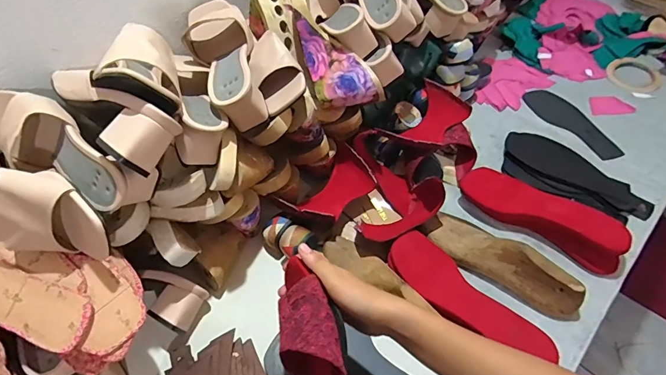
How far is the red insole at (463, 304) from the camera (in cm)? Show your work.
Edges: (397, 237), (554, 363)
Actual size ≈ 27.7 cm
Size in the image = √((554 − 397)² + (363 − 237)²) = 201 px
Focal length ≈ 390 px
Depth = focal length × actual size ÷ size in the image = 390 × 27.7 ÷ 201 = 53.7 cm
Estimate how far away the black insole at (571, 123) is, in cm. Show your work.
Edges: (528, 92), (622, 156)
Actual size ≈ 22.7 cm
Size in the image = √((622 − 528)² + (156 − 92)²) = 114 px
Depth = focal length × actual size ÷ size in the image = 390 × 22.7 ÷ 114 = 77.7 cm
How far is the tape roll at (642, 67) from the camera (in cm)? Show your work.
Edges: (610, 63), (658, 88)
Actual size ≈ 11.8 cm
Size in the image = √((658 − 610)² + (88 − 63)²) = 54 px
Depth = focal length × actual size ÷ size in the image = 390 × 11.8 ÷ 54 = 85.2 cm
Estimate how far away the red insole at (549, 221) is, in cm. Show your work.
Edges: (468, 172), (622, 256)
Actual size ≈ 27.0 cm
Size in the image = √((622 − 468)² + (256 − 172)²) = 175 px
Depth = focal length × actual size ÷ size in the image = 390 × 27.0 ÷ 175 = 60.2 cm
